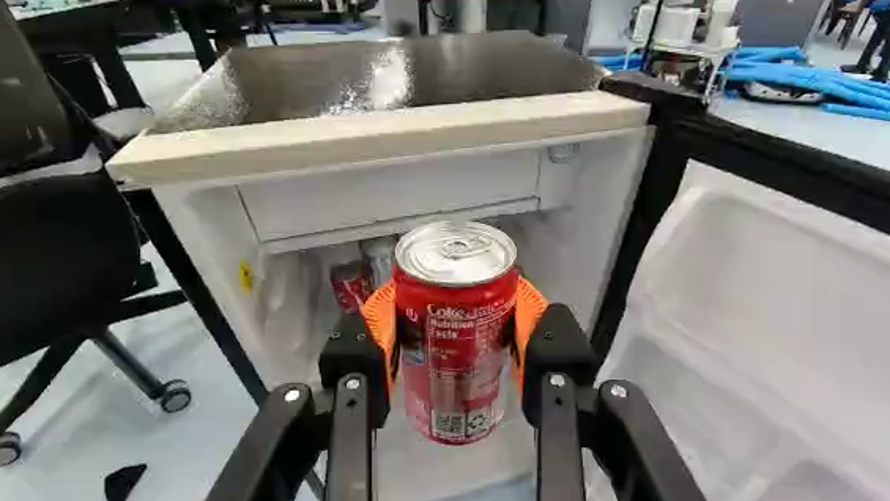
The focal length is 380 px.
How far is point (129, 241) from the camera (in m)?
0.727
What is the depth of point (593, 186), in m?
0.440
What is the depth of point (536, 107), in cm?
33.2
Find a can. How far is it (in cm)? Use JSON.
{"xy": [457, 276], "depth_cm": 15.4}
